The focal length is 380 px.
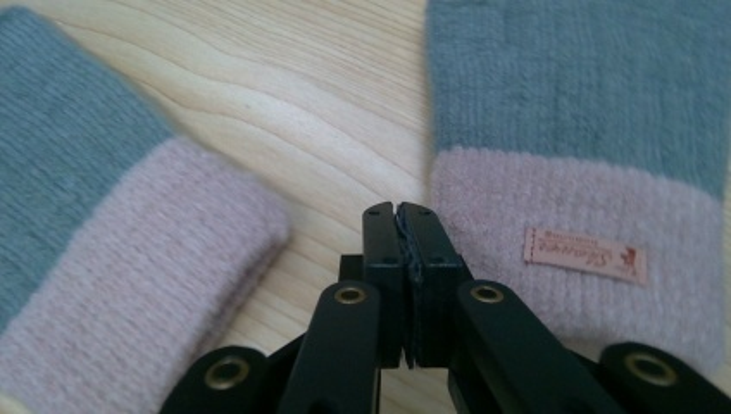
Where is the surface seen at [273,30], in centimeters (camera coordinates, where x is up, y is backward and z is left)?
(7.1, -15.0, 3.7)

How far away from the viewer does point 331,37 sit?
148 mm

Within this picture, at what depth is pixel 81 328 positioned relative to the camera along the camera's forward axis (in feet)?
0.34

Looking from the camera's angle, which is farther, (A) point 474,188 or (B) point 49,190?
(B) point 49,190

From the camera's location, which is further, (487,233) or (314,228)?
(314,228)

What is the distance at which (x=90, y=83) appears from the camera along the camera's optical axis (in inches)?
5.30

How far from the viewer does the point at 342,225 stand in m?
0.12

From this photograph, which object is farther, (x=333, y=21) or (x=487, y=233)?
(x=333, y=21)

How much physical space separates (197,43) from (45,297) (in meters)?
0.10

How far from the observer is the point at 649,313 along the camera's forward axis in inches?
3.43

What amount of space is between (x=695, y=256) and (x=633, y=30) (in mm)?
85

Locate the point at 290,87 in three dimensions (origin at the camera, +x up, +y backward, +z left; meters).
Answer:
(0.045, -0.141, 0.028)

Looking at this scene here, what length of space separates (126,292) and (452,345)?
0.296 ft

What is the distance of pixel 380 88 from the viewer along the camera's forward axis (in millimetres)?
140

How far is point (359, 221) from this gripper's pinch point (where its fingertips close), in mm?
16

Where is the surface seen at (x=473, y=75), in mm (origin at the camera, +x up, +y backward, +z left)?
(45, -127, -37)

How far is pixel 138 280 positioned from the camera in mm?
106

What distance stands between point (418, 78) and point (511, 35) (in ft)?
0.13

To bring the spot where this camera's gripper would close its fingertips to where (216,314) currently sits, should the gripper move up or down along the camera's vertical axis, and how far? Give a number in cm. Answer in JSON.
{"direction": "down", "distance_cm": 2.4}

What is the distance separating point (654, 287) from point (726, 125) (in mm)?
73

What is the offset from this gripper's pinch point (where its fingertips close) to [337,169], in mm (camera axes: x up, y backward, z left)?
(19, -18, 18)

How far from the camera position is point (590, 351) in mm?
87

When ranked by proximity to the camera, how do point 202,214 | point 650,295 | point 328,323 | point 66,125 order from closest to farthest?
point 328,323, point 650,295, point 202,214, point 66,125

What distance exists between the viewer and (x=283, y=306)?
0.381ft

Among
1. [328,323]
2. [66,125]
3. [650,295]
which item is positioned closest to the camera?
[328,323]

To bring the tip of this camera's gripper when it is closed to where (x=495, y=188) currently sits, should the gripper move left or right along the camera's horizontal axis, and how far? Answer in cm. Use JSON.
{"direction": "right", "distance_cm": 2.6}

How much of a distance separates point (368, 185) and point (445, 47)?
2.41 inches
